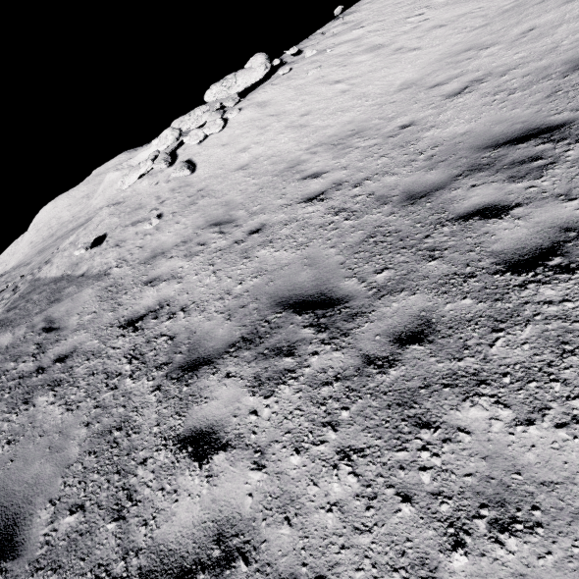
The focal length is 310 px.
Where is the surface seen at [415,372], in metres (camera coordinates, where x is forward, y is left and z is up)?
(2.64, -1.06, -0.69)

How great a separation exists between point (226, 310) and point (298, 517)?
3031 mm

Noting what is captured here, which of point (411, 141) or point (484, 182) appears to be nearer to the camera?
point (484, 182)

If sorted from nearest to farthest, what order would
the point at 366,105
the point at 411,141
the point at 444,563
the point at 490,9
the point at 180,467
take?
1. the point at 444,563
2. the point at 180,467
3. the point at 411,141
4. the point at 366,105
5. the point at 490,9

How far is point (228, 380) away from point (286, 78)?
1356 cm

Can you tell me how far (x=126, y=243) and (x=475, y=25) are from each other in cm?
1229

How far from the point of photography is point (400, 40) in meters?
10.8

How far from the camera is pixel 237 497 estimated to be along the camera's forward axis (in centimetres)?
261

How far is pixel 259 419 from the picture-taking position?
3045 millimetres

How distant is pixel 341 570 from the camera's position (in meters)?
1.96

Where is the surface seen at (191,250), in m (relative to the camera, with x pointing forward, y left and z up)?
(6.79, 2.10, 0.84)

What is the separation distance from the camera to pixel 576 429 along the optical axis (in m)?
1.90

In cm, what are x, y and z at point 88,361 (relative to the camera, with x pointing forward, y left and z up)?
(529, 332, -119)

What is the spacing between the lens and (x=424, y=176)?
5151mm

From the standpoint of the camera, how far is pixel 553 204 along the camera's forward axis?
3.33 metres

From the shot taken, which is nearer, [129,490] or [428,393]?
[428,393]

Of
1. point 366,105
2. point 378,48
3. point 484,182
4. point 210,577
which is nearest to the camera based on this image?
point 210,577

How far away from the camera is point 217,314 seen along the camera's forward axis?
485 centimetres

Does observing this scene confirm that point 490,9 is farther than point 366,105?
Yes

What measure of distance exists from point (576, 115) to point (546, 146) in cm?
79

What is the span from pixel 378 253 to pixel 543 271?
1.77m

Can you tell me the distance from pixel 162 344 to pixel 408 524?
4.01 m

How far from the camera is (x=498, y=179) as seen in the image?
13.6ft
